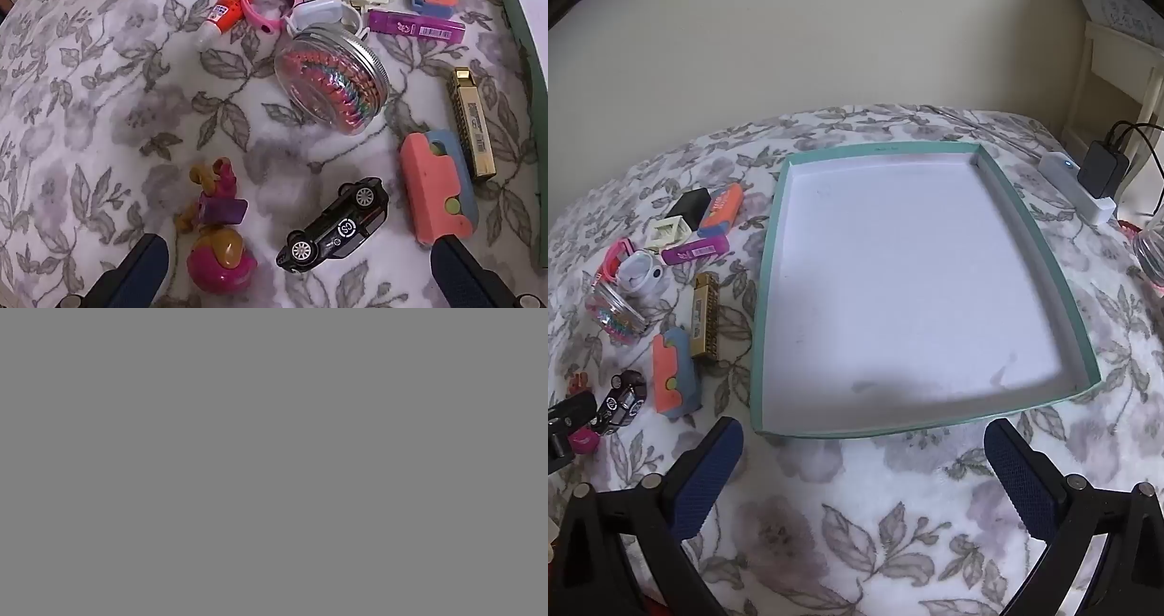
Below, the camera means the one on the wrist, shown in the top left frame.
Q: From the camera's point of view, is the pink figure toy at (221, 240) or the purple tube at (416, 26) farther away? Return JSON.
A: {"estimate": "purple tube"}
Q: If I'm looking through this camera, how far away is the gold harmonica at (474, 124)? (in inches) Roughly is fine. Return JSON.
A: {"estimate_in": 7}
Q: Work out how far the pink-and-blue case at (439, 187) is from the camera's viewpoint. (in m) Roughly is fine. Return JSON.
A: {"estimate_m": 0.17}
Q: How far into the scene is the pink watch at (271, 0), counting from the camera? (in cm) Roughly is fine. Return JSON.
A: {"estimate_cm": 27}
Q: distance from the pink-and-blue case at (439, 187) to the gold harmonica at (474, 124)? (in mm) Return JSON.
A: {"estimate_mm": 52}
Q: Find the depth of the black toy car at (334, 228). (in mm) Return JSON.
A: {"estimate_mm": 161}
